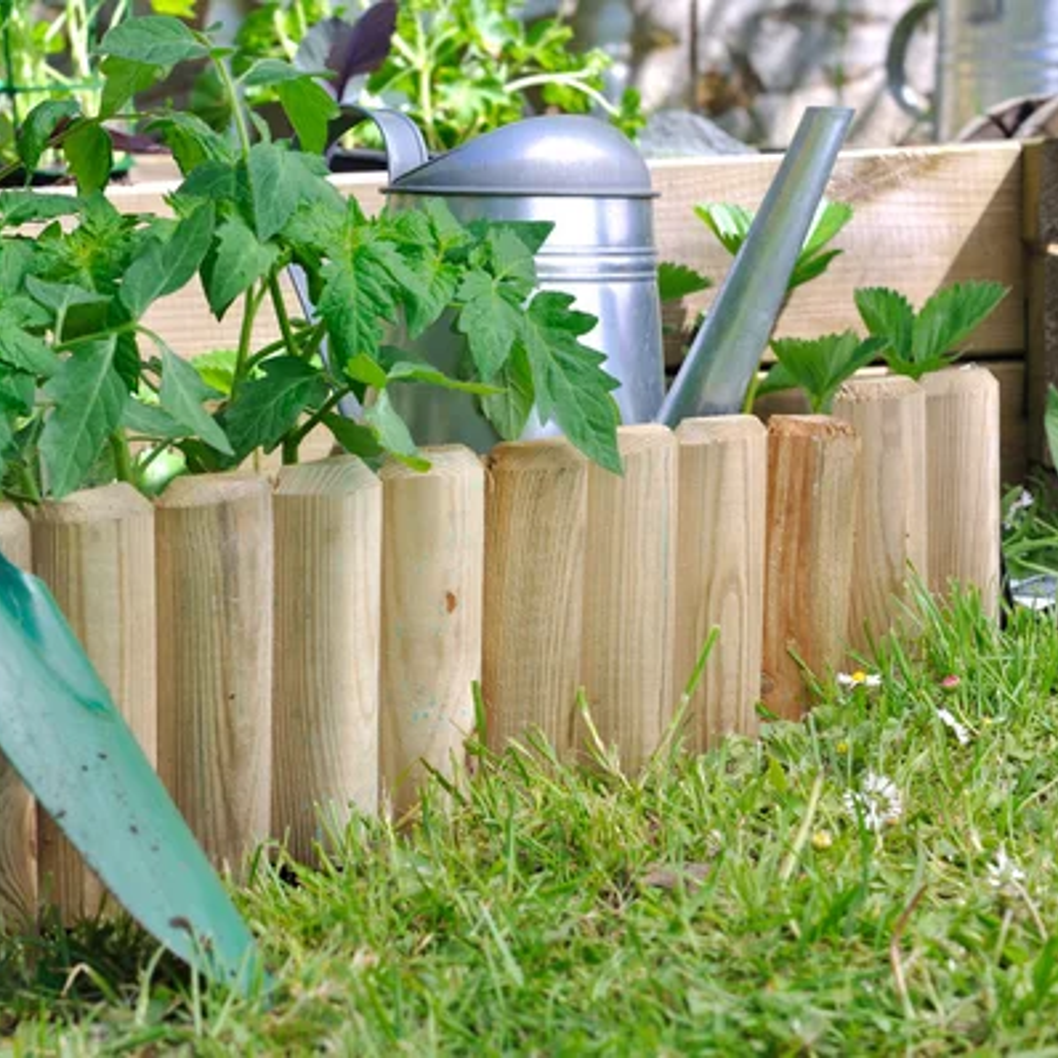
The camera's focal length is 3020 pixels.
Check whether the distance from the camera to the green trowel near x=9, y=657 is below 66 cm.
No

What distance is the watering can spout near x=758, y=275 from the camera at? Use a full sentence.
The depth of the watering can spout near x=758, y=275 is 155 cm.

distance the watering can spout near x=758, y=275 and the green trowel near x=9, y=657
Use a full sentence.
The distance from the watering can spout near x=758, y=275 to the green trowel near x=9, y=657 is 53 cm.

